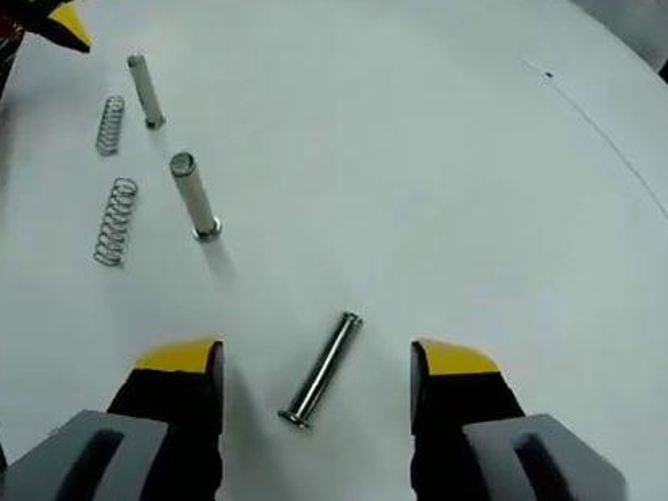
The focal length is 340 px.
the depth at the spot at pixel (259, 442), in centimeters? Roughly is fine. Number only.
14
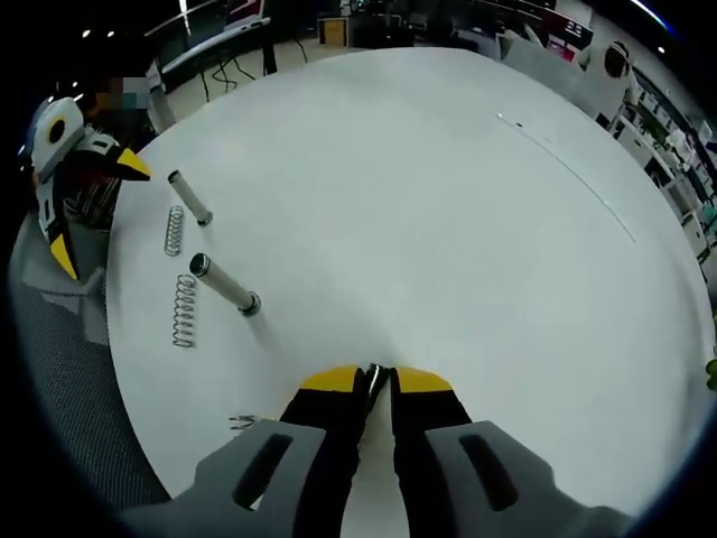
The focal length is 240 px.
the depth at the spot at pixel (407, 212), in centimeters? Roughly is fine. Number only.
17
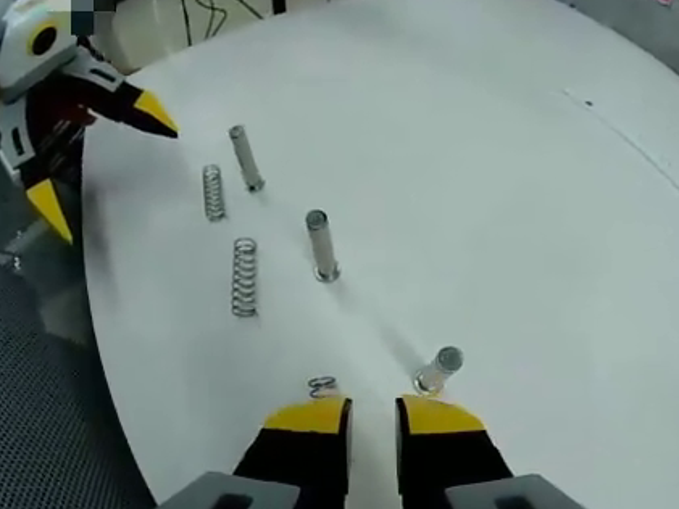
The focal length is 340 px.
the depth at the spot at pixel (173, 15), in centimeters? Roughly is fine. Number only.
263
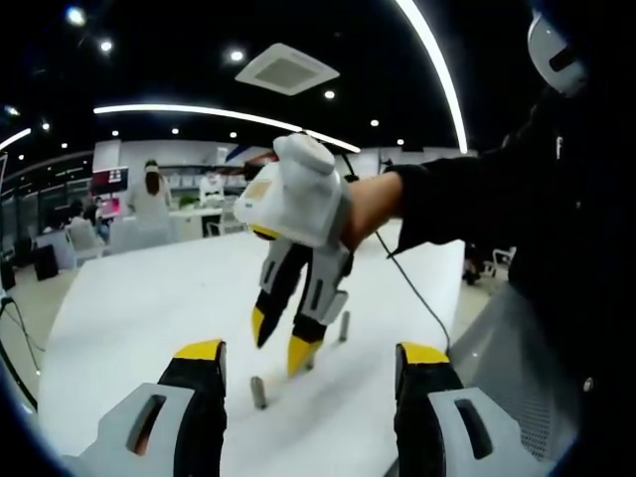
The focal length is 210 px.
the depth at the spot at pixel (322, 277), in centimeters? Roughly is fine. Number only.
17
